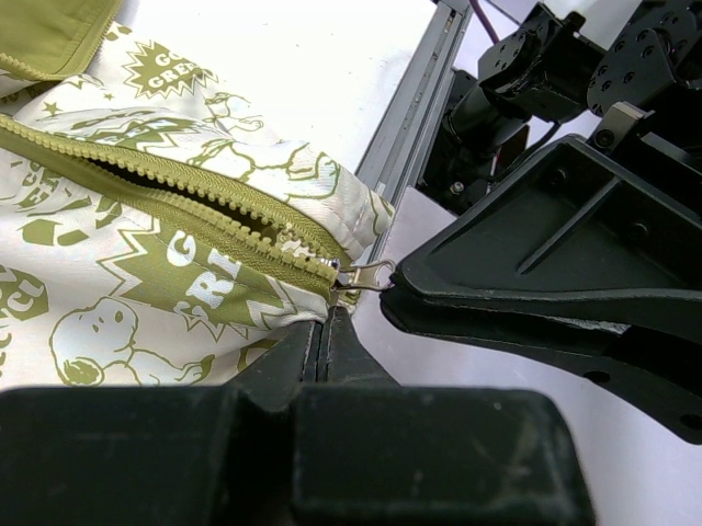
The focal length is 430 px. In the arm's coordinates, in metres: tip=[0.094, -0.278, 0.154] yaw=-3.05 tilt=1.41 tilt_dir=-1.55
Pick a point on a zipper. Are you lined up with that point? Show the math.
Zipper: pixel (323, 273)
Spot straight below the gripper: (327, 315)
Offset right in the picture ~ -0.012 m
Offset up in the picture ~ 0.002 m
Picture right, in the arm's axes = (cos(yaw), sin(yaw)) = (cos(-3.05), sin(-3.05)) = (-0.996, -0.091)
Picture up, in the arm's axes = (-sin(yaw), cos(yaw)) = (0.091, -0.996)
Move = offset right * picture right + offset up * picture up = -0.012 * (-0.996, -0.091) + 0.002 * (0.091, -0.996) = (0.012, -0.001) m
Target = tip + move = (0.094, -0.278) + (0.012, -0.001) = (0.106, -0.279) m
Distance to move = sqrt(0.012**2 + (-0.001)**2) = 0.012 m
Lined up (within 0.02 m)? 0.012 < 0.02, so yes
